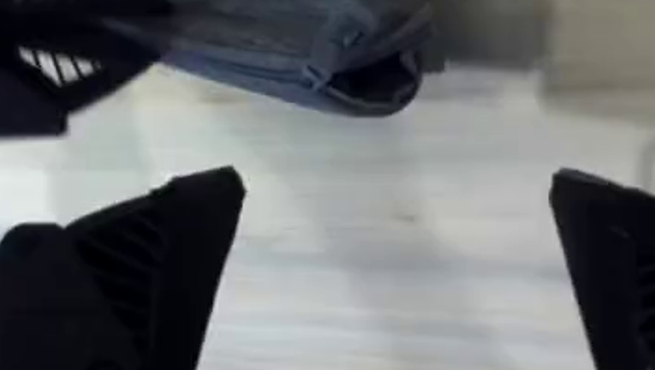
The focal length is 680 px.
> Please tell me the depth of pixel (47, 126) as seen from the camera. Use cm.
28.9
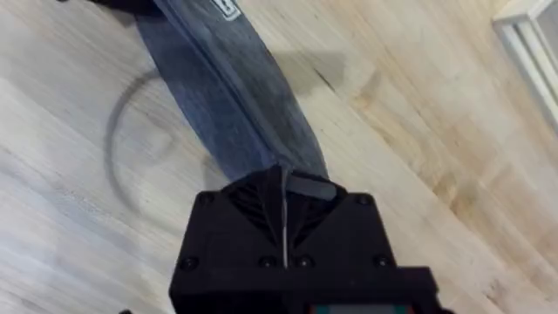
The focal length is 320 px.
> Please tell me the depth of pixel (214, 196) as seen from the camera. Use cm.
16.5
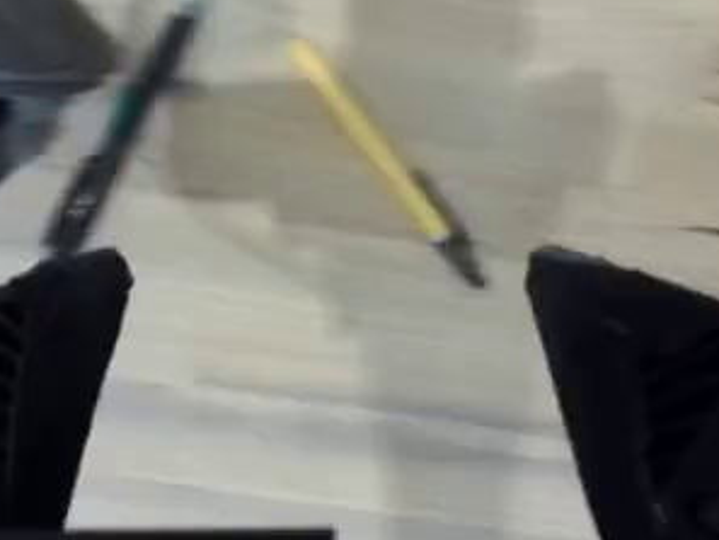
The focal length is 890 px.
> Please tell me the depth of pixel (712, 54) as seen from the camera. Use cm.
39.6
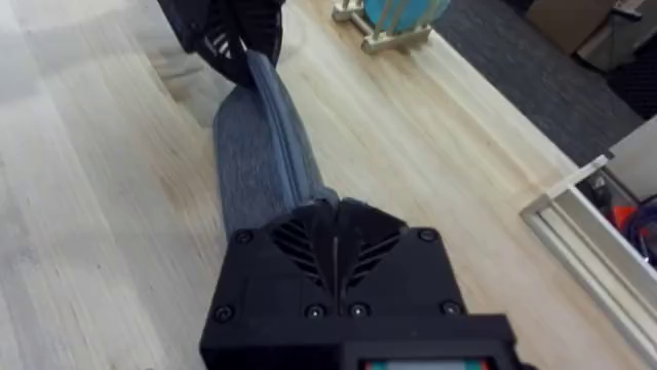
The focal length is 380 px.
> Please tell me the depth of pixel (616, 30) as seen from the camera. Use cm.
238.4
